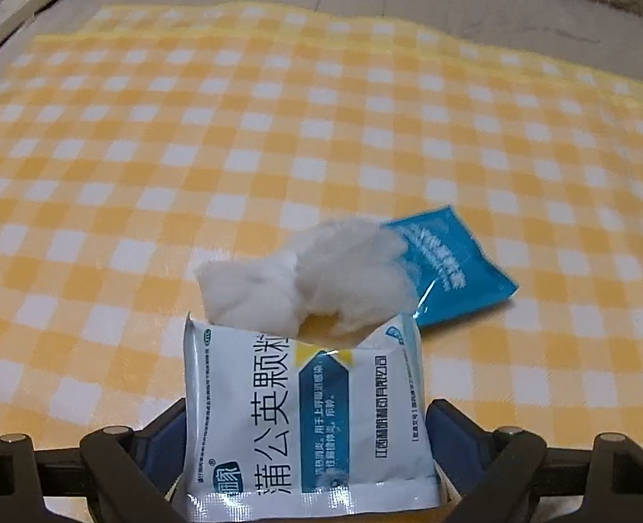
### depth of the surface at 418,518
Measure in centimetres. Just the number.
14.4

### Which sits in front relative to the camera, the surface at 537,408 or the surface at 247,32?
surface at 537,408

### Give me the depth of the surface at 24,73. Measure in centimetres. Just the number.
32.1

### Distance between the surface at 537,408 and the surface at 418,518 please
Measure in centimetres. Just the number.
8.0

